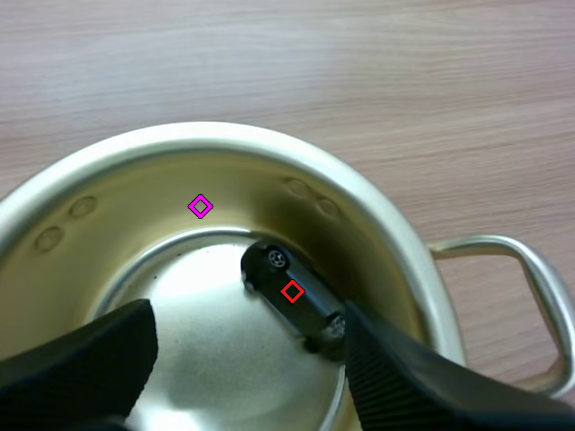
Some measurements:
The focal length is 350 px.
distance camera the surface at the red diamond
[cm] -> 15.8 cm
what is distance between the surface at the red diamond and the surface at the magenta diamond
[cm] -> 5.8 cm
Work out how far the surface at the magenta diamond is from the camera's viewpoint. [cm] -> 16.1 cm
